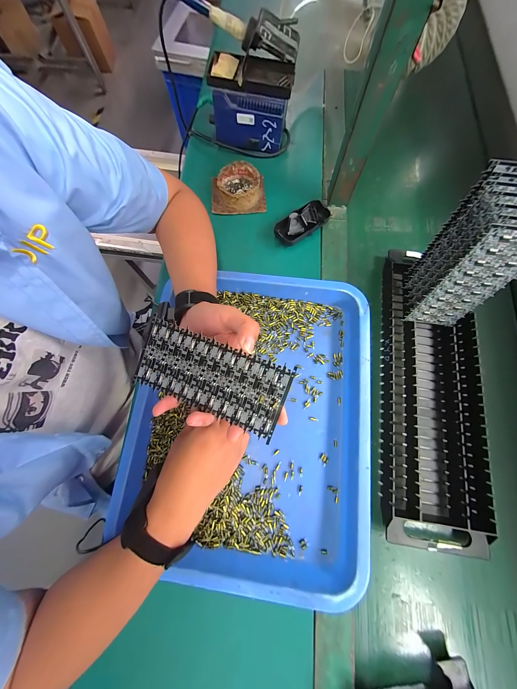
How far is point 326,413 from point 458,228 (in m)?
0.312

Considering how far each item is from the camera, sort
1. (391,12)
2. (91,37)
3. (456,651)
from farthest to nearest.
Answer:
(91,37), (456,651), (391,12)

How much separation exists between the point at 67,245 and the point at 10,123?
0.308 feet

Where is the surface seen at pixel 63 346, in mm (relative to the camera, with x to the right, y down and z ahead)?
(-261, 3, 294)

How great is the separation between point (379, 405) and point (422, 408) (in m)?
0.067

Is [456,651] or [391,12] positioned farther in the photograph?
[456,651]

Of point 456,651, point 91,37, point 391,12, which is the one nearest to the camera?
point 391,12

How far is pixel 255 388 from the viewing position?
0.223m

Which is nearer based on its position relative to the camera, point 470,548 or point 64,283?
point 64,283

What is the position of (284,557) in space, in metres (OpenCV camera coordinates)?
(0.035, 0.291, 0.300)

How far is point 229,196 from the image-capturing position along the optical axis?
0.429 meters

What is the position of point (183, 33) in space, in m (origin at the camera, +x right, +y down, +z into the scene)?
(-0.369, -1.539, 1.084)

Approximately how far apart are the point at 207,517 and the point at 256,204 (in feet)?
1.818

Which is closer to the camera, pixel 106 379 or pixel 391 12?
pixel 391 12

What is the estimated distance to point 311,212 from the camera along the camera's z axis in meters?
0.437

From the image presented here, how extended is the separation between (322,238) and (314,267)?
0.214 ft

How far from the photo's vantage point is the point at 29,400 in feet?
0.875

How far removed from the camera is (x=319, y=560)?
0.297m

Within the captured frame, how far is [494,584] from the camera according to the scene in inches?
11.72

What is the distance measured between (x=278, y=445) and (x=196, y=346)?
0.204 meters

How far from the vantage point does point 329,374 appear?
36.2 centimetres

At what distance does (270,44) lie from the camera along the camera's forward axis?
364 millimetres

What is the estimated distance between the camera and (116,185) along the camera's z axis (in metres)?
0.266
